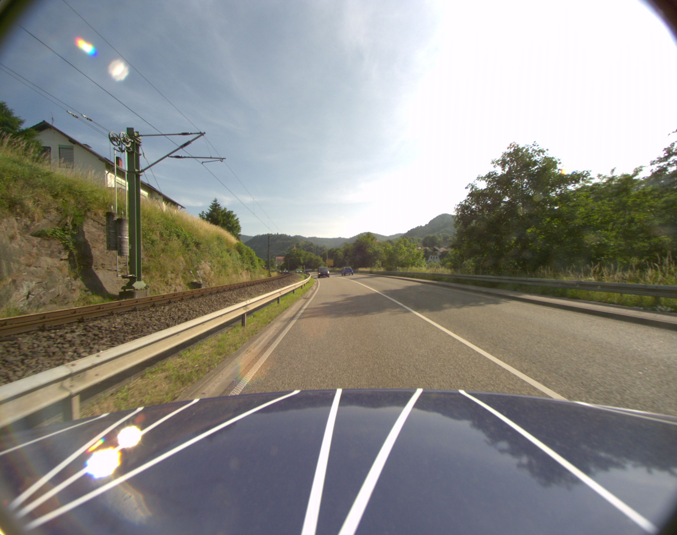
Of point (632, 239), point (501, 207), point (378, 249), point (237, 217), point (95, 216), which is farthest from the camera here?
point (378, 249)

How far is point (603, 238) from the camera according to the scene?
14165 mm

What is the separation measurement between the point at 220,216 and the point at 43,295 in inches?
1653

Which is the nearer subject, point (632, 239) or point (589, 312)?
point (589, 312)

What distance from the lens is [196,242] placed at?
1805cm

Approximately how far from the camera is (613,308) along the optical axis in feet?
22.8

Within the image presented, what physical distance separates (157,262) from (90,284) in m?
3.53

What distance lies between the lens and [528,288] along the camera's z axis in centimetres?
1047

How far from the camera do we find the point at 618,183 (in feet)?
71.7

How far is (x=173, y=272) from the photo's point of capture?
46.4 ft

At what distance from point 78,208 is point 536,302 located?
707 inches

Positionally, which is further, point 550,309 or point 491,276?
point 491,276

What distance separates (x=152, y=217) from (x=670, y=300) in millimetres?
22086

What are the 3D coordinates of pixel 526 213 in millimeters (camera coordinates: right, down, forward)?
(12254, -3683, 15595)

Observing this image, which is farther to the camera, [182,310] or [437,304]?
[437,304]

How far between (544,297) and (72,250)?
18.7 meters

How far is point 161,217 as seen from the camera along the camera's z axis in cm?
1656

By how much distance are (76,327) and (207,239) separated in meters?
16.9

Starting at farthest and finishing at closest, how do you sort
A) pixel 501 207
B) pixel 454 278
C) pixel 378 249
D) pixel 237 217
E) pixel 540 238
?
pixel 378 249 → pixel 237 217 → pixel 454 278 → pixel 501 207 → pixel 540 238

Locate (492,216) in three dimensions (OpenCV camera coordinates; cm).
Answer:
(985, -346, 1535)

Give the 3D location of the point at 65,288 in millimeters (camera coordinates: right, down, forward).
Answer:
(-10089, 660, 8747)

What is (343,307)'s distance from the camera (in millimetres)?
9882

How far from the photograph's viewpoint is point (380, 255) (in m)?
58.6
